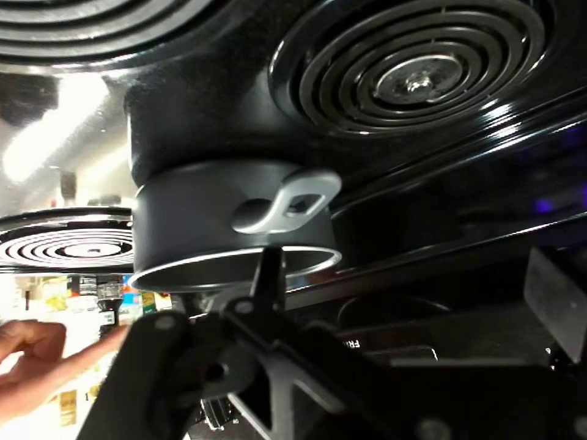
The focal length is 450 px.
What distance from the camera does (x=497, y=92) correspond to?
30.3cm

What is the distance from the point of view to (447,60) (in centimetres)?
25.6

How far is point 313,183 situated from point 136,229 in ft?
0.749

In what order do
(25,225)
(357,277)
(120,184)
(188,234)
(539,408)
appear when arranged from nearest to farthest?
(539,408) < (188,234) < (120,184) < (25,225) < (357,277)

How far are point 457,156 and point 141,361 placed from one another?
0.380m

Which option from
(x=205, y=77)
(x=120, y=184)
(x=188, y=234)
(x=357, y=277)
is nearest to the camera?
(x=205, y=77)

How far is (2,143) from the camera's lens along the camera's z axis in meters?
0.316

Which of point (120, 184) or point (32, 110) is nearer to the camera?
point (32, 110)

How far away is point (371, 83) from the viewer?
0.275 meters

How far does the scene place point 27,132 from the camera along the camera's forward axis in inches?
12.11

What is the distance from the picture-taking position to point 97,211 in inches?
18.39

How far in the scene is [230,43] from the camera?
0.240 metres

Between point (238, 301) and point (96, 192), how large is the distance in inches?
13.77

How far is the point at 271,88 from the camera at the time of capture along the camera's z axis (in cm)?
28.2

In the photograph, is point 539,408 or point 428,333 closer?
point 539,408

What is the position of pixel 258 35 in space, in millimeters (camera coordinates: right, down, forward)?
(-18, -96, 237)

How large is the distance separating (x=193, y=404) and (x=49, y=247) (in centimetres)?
49.0

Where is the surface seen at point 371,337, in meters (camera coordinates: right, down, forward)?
(0.096, 0.145, 0.545)

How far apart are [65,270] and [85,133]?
0.422 metres

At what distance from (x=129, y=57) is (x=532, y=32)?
8.56 inches

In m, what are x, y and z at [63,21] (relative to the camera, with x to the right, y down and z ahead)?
(-0.098, -0.085, 0.199)

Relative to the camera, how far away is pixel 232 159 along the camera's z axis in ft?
1.215

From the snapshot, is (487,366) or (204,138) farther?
(204,138)
